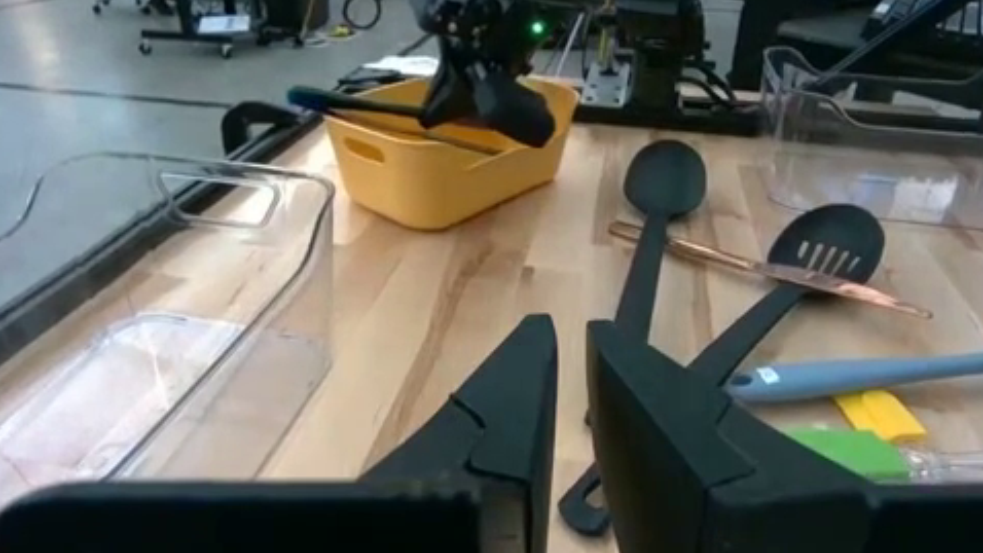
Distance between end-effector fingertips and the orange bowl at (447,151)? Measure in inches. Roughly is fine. 16 inches.
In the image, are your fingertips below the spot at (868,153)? Yes.
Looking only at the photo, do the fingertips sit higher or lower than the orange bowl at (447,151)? Lower.
